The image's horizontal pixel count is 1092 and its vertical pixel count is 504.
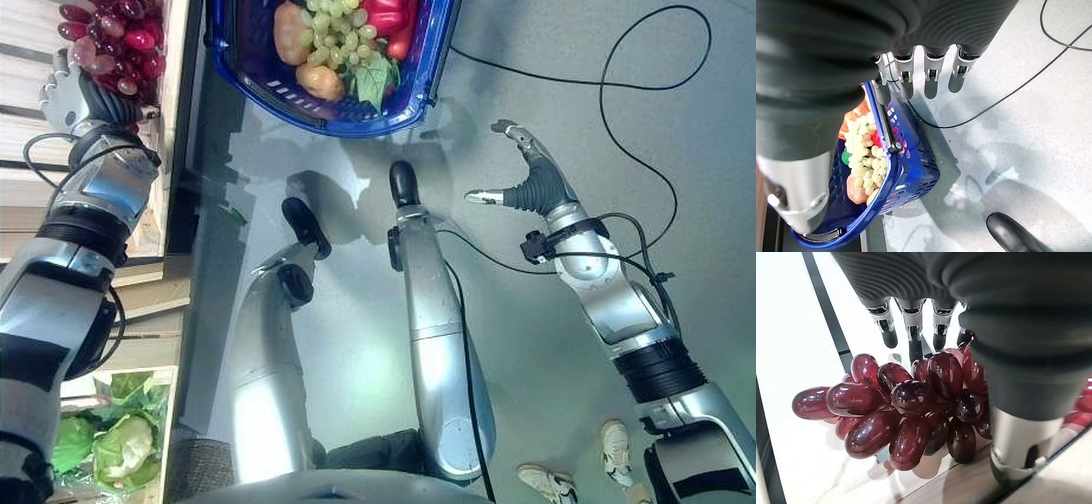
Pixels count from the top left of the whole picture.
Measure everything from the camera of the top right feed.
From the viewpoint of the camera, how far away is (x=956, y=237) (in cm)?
53.6

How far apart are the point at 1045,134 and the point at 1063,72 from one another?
8.11 inches

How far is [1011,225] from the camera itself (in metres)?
0.432

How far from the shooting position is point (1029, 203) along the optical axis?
1.540 ft

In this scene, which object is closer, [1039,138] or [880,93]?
[880,93]

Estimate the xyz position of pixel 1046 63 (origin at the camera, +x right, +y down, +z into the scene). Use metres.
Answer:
(0.418, -0.234, 0.530)

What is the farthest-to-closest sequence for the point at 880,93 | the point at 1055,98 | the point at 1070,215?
the point at 1055,98
the point at 1070,215
the point at 880,93

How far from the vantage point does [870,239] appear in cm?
66.5

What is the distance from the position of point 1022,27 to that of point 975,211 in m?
0.664

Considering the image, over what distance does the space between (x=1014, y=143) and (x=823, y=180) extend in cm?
56.5

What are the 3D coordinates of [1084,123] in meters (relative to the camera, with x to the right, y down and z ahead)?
(0.465, -0.035, 0.454)

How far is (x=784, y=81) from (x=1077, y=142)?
628mm

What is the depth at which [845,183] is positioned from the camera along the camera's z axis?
1.579 feet

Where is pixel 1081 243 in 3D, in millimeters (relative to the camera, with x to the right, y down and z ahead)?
(407, 265, 398)

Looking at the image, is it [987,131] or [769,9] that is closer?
[769,9]

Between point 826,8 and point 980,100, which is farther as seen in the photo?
point 980,100

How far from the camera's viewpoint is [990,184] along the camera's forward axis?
0.522 m

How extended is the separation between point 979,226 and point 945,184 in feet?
0.516

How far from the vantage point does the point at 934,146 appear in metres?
0.619

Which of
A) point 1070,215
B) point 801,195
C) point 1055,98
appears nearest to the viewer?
point 801,195

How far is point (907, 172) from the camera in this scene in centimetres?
25.9

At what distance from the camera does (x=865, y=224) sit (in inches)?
10.20

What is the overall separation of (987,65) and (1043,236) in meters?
0.559
